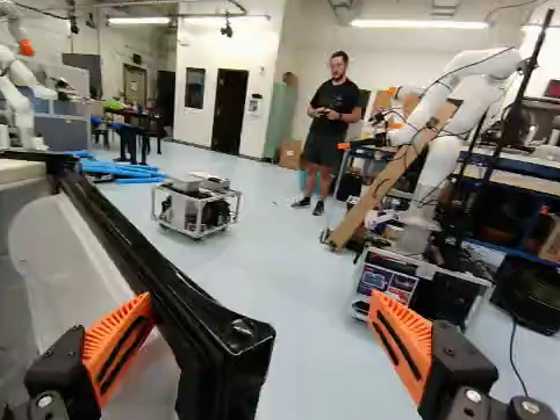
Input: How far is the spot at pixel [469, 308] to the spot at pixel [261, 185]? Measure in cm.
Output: Best guess: 357.0 centimetres.
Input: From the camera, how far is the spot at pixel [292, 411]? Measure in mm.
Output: I'd estimate 918 millimetres.
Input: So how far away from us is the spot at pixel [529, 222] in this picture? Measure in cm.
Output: I'd say 196.1 centimetres.
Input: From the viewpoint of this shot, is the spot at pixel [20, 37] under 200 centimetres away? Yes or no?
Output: No
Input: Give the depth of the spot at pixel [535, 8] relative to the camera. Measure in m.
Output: Approximately 4.992 metres.
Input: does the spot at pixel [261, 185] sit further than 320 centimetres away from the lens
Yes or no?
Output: Yes
